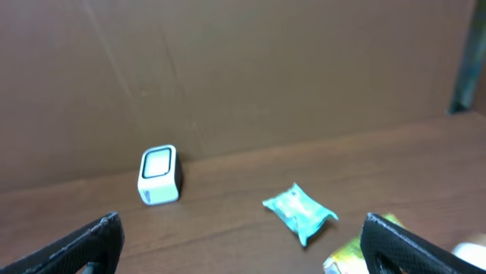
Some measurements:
I need to move sideways to line up with the teal packet, and the move is 108 mm to the right.
The forward distance from the fingertips along the gripper's pointing direction to the teal packet is 278 mm.
